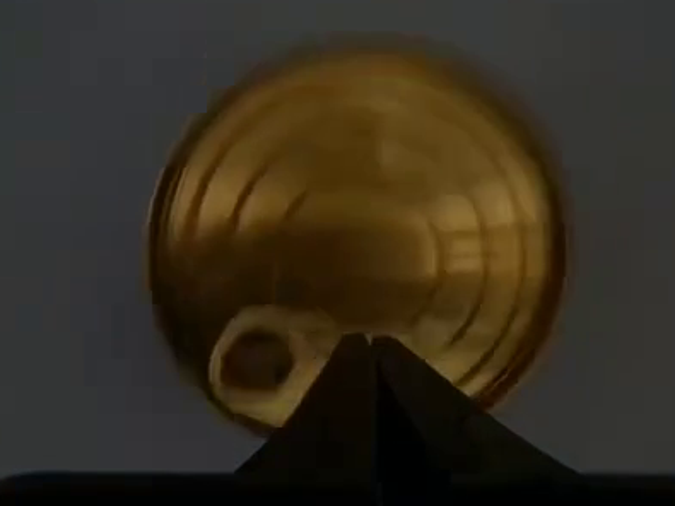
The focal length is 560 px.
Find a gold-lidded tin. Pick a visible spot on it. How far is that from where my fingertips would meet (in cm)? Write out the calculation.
Where the fingertips would meet: pixel (374, 353), depth ≈ 10.9 cm
Gold-lidded tin: pixel (356, 212), depth ≈ 13.2 cm
Forward = object depth − fingertip depth = 13.2 − 10.9 = 2.3 cm
Right of the fingertips ≈ -0.2 cm
Down from the fingertips ≈ -2.9 cm
Total distance = √(forward² + right² + down²) = √(2.3² + (-0.2)² + (-2.9)²) = 3.7 cm
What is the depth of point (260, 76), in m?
0.129
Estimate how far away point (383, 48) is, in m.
0.129
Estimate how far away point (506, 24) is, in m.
0.129
